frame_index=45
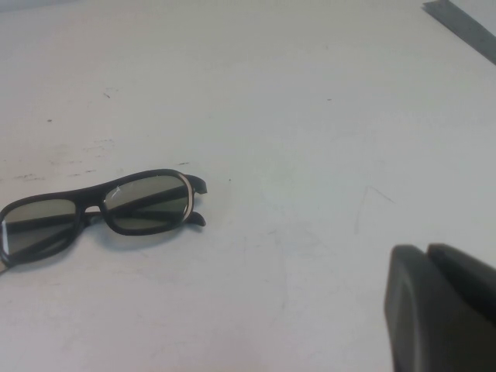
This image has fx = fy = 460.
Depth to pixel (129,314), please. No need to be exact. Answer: around 0.27m
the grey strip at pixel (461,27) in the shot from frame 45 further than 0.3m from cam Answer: yes
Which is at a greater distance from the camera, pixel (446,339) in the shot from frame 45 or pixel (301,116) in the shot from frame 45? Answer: pixel (301,116) in the shot from frame 45
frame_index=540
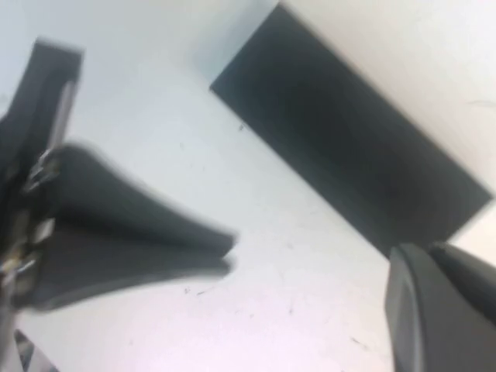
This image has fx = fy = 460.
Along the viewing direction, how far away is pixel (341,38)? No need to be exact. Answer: around 0.33m
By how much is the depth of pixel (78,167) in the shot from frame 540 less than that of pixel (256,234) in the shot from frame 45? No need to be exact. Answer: 0.14m
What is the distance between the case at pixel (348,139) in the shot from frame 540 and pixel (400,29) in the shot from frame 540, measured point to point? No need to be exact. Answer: around 0.09m
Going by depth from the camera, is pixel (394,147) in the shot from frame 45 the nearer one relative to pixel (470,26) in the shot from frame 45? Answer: yes
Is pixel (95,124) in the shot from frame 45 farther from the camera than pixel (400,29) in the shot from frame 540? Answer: yes
